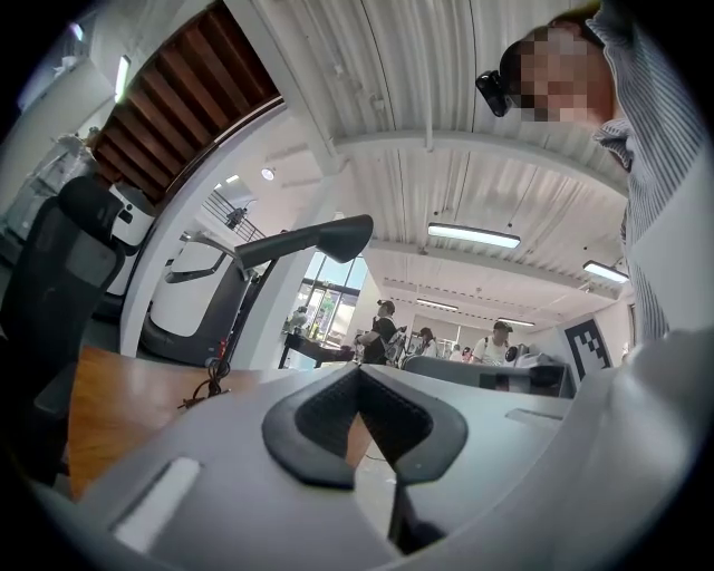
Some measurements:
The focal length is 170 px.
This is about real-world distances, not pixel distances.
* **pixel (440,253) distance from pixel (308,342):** 2.45 m
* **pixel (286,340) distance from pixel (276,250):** 1.69 m
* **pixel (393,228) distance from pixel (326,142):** 1.66 m
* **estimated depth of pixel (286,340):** 1.70 m
